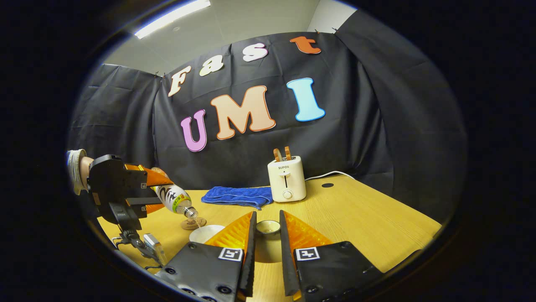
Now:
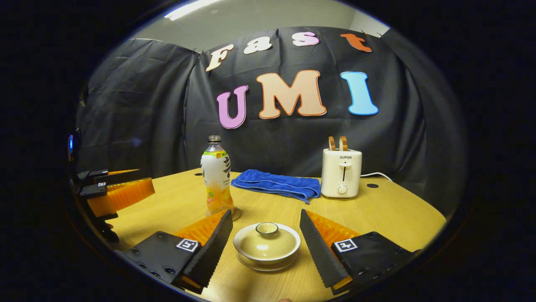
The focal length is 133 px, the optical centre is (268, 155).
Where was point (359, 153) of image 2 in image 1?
[298, 161]
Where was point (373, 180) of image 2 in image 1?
[330, 179]
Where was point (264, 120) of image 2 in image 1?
[222, 141]
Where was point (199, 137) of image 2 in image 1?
[171, 162]
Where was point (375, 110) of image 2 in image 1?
[322, 113]
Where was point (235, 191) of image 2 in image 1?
[203, 206]
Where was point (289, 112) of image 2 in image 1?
[242, 130]
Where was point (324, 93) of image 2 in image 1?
[272, 106]
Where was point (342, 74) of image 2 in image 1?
[288, 84]
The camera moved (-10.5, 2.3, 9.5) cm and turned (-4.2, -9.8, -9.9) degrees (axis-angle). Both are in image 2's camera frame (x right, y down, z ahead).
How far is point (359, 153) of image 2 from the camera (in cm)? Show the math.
Same point in image 1: (298, 161)
Lens distortion: too large to triangulate
Depth by eye ≈ 34.1 cm
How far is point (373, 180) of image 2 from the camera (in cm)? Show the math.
Same point in image 1: (330, 179)
Lens distortion: too large to triangulate
Depth by eye ≈ 50.6 cm
